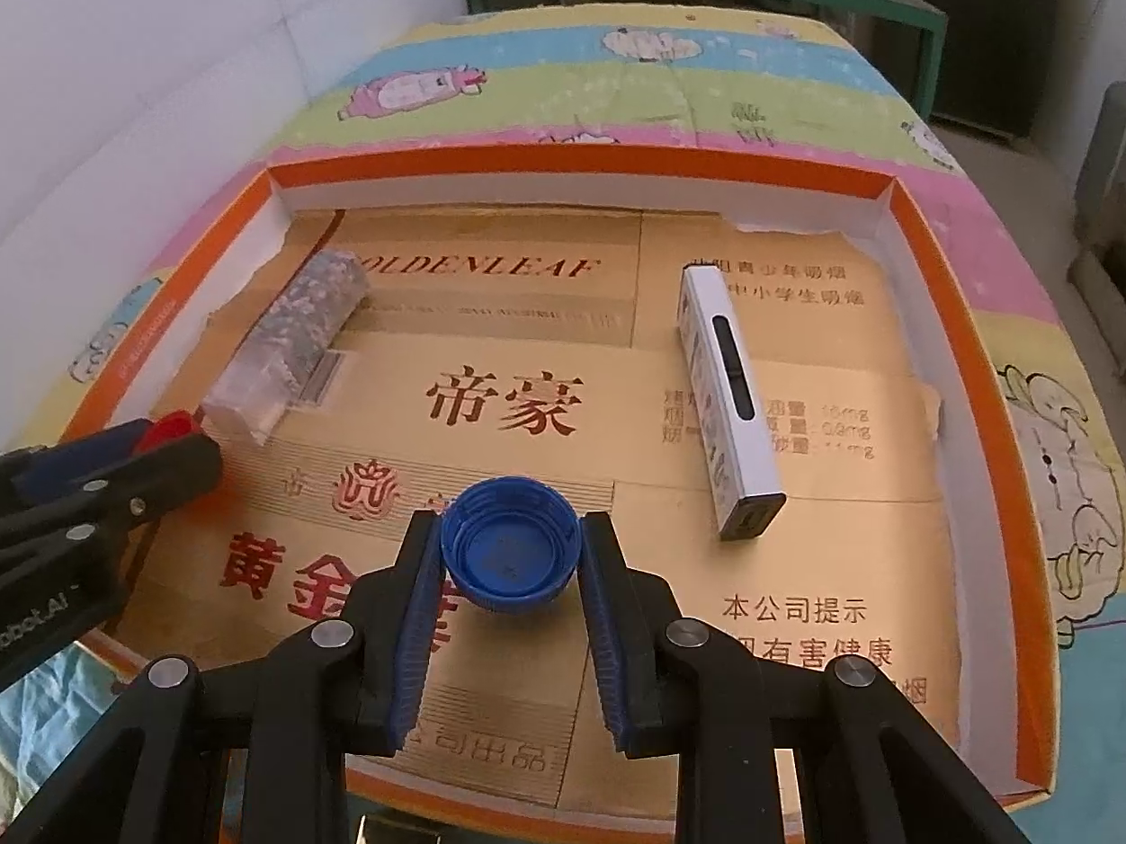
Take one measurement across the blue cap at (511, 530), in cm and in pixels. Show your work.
Actual span ≈ 3.0 cm
Edge pixels: (506, 612), (515, 477)
Apparent span = √((515 - 506)² + (612 - 477)²) = 135 px
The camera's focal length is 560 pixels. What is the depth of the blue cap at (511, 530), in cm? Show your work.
Depth = focal length × actual span / apparent span = 560 × 3.0 / 135 = 12.4 cm
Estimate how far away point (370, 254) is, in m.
0.237
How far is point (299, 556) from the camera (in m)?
0.147
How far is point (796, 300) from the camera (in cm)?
18.3
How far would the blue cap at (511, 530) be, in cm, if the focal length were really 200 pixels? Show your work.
Depth = focal length × actual span / apparent span = 200 × 3.0 / 135 = 4.4 cm
